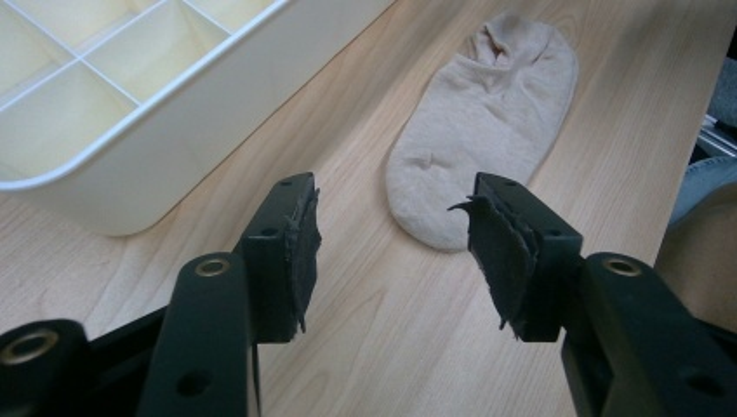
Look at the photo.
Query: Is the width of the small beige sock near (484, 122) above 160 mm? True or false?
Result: false
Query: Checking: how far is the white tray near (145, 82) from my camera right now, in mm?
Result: 209 mm
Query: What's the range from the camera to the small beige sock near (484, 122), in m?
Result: 0.243 m
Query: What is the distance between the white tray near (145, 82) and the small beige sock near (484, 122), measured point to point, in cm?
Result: 20.3 cm
